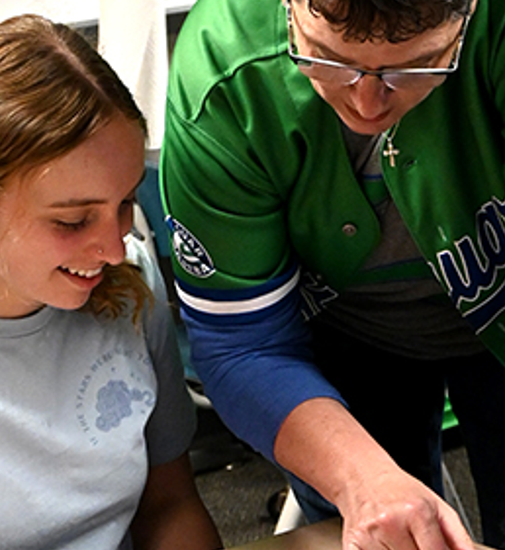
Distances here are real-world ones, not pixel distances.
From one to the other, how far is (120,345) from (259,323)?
15 centimetres

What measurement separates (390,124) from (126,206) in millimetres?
316

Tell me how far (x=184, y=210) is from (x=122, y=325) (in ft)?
0.52

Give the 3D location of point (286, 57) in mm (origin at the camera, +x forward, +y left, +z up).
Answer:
(1468, -30, 192)

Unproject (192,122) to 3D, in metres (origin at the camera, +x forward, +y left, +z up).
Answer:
(1.49, 0.05, 0.14)

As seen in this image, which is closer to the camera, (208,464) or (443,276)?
(443,276)

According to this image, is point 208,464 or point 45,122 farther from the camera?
point 208,464

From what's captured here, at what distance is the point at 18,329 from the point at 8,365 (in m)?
0.04

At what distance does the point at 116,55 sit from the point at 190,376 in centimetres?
63

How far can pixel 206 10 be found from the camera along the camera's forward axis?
60.4 inches

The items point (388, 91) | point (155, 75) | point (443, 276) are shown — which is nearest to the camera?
point (388, 91)

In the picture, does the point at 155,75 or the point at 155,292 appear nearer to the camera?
the point at 155,292

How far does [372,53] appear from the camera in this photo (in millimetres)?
1269

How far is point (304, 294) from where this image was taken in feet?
5.57

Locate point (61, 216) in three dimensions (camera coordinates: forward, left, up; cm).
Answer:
(150, 17, 5)

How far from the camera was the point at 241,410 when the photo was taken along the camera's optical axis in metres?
1.52

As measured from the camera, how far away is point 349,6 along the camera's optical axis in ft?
4.05

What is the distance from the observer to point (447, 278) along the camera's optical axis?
5.10 feet

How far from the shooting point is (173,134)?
153 cm

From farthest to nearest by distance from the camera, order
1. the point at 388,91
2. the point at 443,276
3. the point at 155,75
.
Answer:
the point at 155,75 > the point at 443,276 > the point at 388,91

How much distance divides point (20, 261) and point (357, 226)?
314 millimetres

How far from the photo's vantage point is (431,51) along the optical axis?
128 cm

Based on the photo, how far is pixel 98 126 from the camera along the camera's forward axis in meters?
1.51
